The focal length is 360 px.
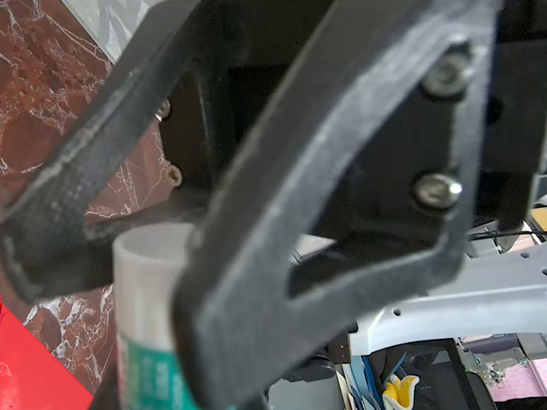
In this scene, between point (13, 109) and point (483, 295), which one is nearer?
point (13, 109)

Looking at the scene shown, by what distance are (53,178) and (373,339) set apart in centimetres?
34.0

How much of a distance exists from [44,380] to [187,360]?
0.263 metres

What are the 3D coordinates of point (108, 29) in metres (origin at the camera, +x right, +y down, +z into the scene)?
(-0.252, -0.254, 0.503)

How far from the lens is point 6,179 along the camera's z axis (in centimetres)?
25.3

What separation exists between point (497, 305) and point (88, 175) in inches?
14.52

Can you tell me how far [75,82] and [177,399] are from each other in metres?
0.406

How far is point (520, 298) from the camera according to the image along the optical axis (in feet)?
1.169

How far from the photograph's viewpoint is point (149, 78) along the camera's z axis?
76mm

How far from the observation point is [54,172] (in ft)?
0.185

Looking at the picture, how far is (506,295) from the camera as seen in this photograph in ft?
1.178

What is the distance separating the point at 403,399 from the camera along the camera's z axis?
2.464 ft

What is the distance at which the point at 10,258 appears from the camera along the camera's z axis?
5.0cm

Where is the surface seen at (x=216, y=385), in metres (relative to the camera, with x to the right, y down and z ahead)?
(-0.006, 0.018, 0.040)

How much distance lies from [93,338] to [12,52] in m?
0.267

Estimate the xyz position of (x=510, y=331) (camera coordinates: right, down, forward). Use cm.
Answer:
(18.4, 9.4, 36.4)

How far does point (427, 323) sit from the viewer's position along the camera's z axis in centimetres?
35.9

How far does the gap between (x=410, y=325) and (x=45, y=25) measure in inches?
18.28

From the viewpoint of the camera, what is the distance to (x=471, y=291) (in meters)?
0.364
